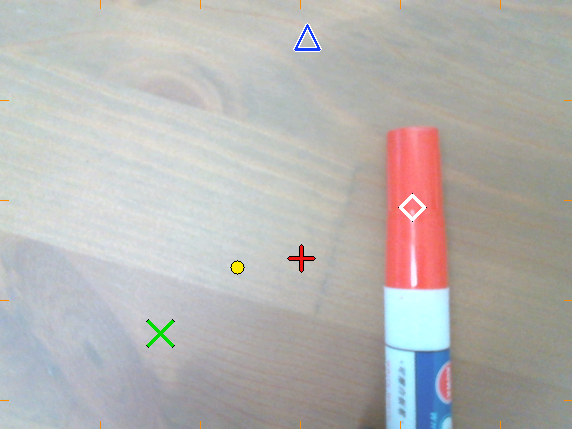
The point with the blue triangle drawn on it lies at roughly 150 millimetres from the camera.
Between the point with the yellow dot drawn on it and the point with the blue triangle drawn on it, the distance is 66 millimetres.
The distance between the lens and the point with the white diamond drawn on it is 136 millimetres.
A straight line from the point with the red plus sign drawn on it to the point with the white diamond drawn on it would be 33 millimetres long.
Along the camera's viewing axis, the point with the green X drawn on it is 147 millimetres out.
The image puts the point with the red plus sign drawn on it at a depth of 148 millimetres.
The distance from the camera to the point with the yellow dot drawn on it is 148 millimetres.
